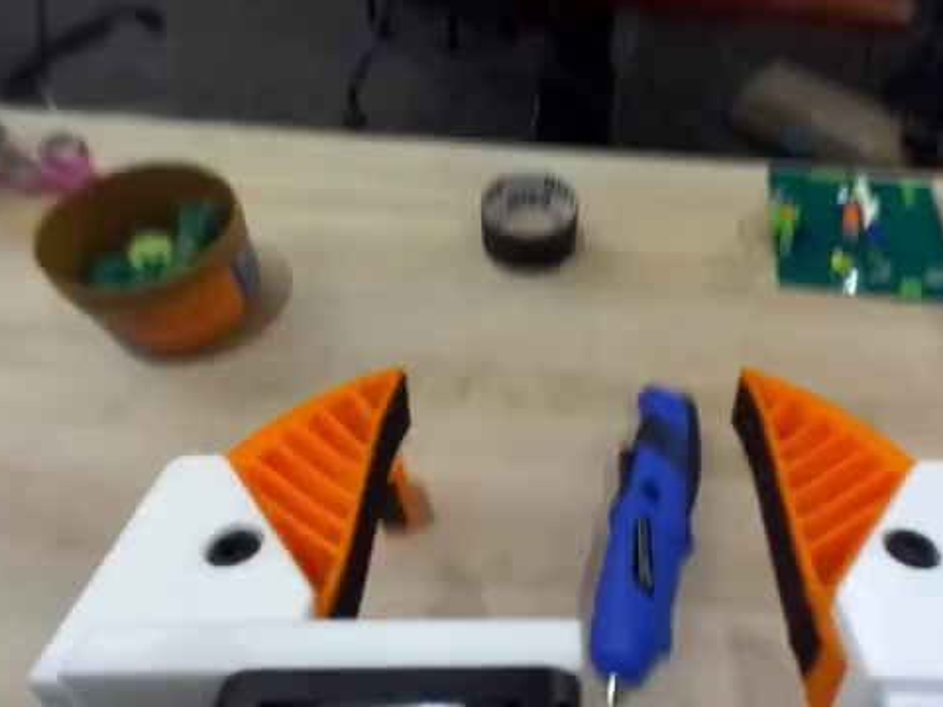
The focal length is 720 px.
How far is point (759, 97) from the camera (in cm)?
190.7
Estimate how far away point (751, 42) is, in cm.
230.4
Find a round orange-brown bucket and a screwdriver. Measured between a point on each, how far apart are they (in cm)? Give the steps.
Round orange-brown bucket: at (171, 315), depth ~ 50.4 cm
Screwdriver: at (659, 462), depth ~ 47.7 cm
Gap in the image plane ~ 35.2 cm
Depth gap = 50.4 - 47.7 = 2.7 cm
Total distance = sqrt(gap in the image plane**2 + depth gap**2) = sqrt(35.2**2 + 2.7**2) = 35.3 cm
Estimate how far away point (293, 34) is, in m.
2.246
